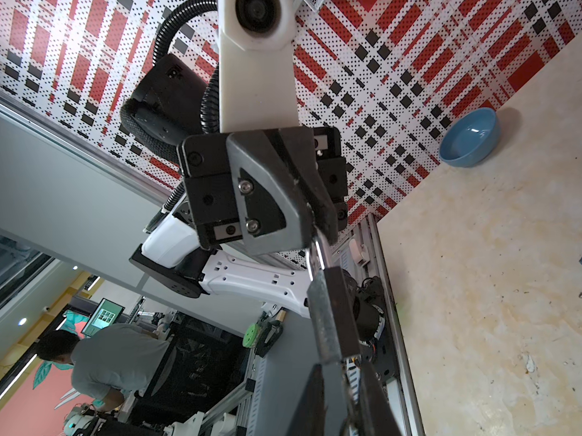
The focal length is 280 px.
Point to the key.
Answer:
[349, 415]

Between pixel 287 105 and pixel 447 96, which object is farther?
pixel 447 96

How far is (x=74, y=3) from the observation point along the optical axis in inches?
22.75

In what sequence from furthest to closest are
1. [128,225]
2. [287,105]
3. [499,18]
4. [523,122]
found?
[128,225] → [499,18] → [523,122] → [287,105]

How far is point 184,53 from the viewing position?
23.42 inches

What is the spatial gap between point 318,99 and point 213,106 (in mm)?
471

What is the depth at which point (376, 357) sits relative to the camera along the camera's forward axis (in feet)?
1.487

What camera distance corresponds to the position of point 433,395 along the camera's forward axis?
347mm

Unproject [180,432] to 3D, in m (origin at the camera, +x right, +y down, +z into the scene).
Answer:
(-0.326, 0.617, 0.909)

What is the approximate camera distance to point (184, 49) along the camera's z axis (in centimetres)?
59.0

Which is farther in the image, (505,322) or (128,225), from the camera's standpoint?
(128,225)

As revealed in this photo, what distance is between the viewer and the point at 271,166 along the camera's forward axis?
13.3 centimetres

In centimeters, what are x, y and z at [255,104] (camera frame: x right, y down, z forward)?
(-1.9, -6.3, 17.4)

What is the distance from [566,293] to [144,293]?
3.616ft

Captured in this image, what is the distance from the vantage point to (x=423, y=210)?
551mm

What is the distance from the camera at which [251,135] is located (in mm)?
158

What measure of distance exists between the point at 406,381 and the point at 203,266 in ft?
1.210

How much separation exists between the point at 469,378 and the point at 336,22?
0.594 metres
